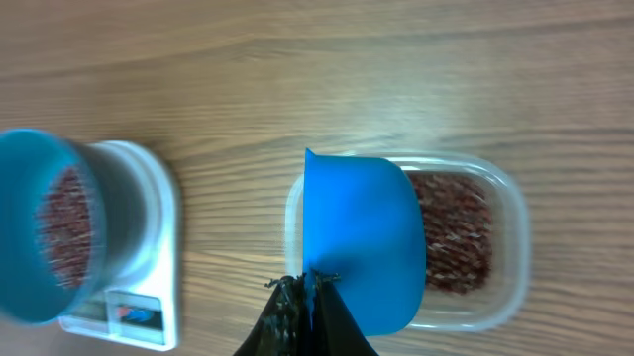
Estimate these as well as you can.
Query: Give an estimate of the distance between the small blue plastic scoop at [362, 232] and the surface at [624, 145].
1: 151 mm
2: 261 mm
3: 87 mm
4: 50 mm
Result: 2
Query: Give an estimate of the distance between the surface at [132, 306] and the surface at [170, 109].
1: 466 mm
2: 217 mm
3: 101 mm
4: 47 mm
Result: 2
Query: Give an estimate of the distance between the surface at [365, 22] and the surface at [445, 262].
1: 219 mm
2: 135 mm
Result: 1
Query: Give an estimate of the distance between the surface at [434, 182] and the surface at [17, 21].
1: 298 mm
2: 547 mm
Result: 2
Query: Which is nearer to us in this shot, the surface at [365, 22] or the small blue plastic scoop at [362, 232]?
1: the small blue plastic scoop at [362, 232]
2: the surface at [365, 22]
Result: 1
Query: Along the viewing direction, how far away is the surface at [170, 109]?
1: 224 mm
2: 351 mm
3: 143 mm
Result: 2
